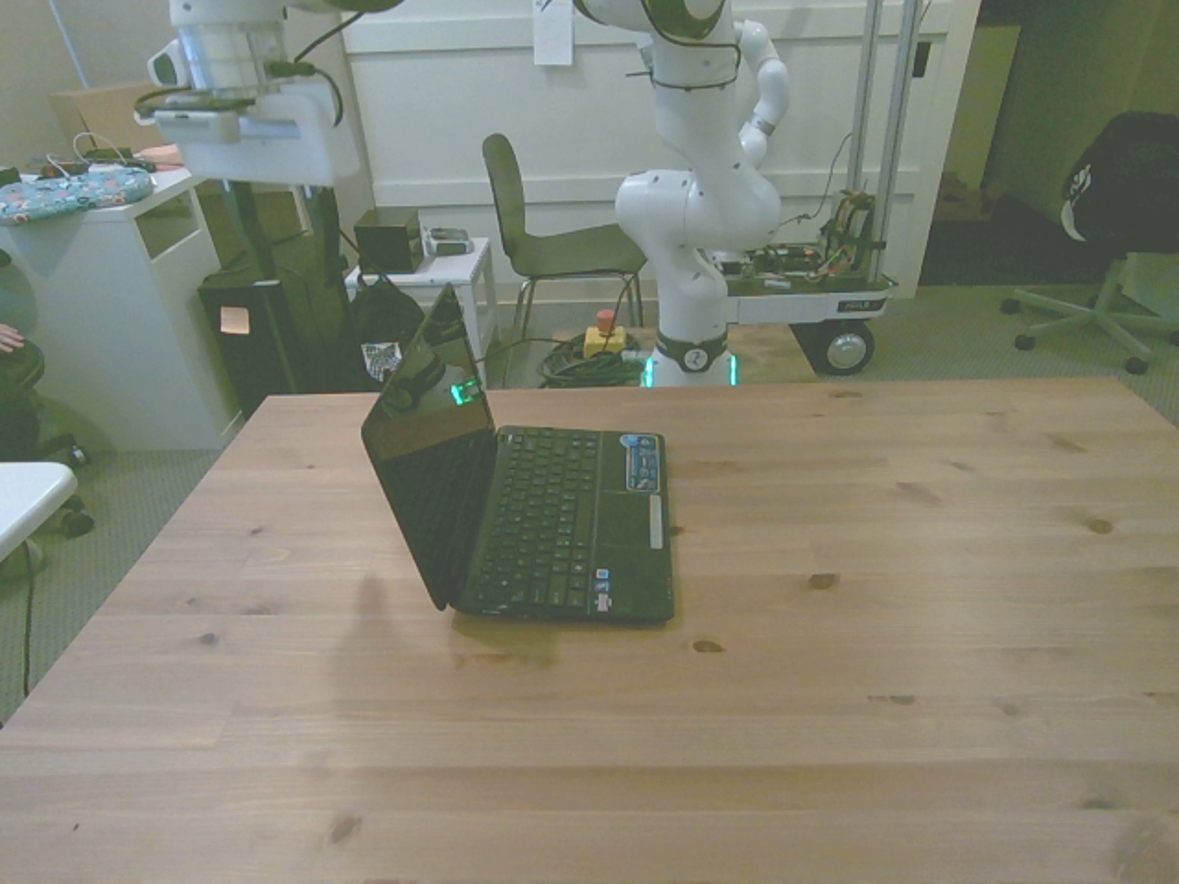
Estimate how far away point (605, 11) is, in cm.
85.6
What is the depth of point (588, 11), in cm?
88.5
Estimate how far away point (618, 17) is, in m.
0.849
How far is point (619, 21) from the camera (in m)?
0.853
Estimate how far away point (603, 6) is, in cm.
85.0
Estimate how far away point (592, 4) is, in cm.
86.6
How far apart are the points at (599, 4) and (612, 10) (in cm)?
2.2
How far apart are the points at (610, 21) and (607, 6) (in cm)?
2.3
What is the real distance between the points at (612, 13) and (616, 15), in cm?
0.6
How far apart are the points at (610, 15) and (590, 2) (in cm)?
3.5
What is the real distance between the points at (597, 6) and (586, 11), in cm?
3.4
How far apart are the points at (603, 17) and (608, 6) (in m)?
0.030
